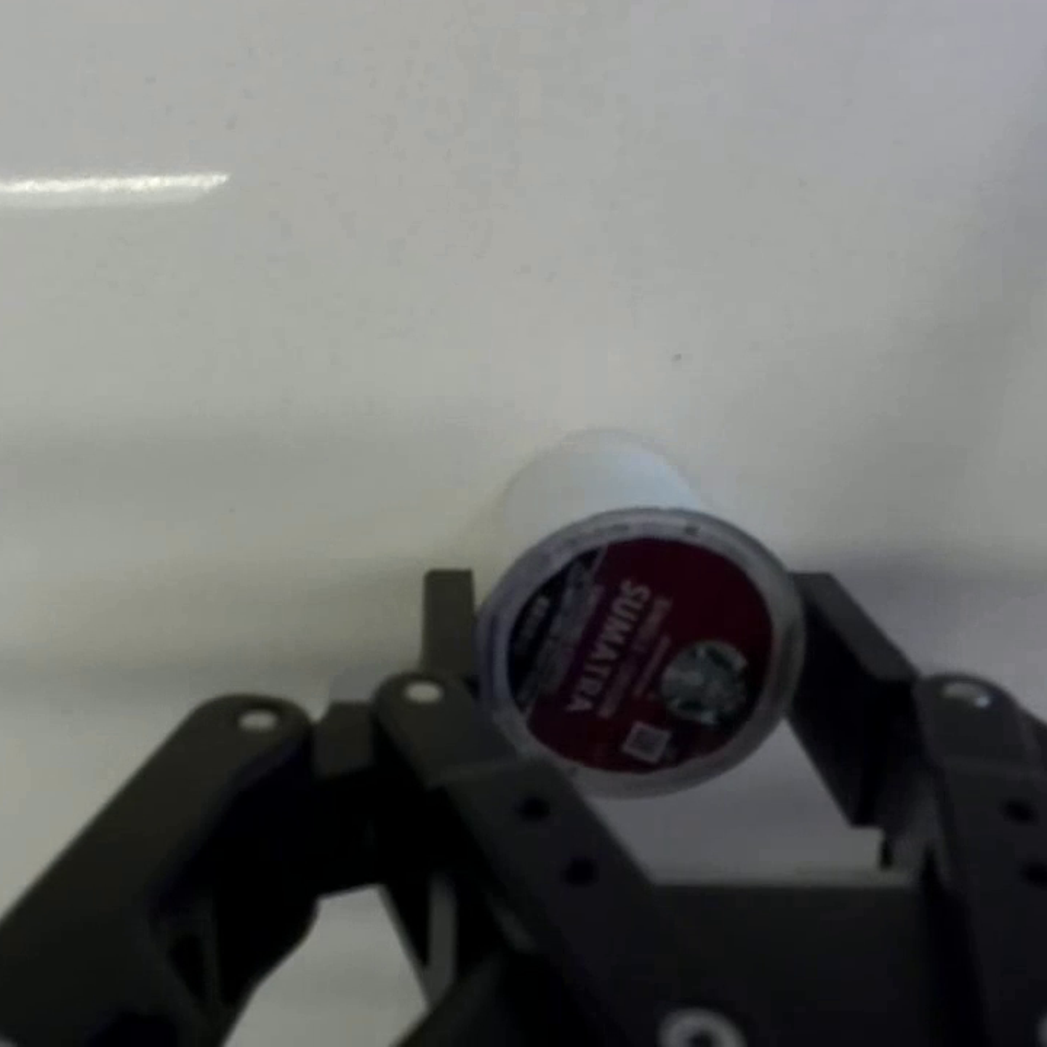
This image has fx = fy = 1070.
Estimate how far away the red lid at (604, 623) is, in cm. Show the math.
True size ≈ 4.9 cm
Edges: (509, 564), (774, 729)
Size in pixels = √((774 − 509)² + (729 − 564)²) = 312 px
Depth = focal length × true size / size in pixels = 1070 × 4.9 / 312 = 16.8 cm
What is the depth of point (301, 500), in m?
0.20
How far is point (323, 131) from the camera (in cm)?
17.7
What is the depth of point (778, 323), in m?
0.19
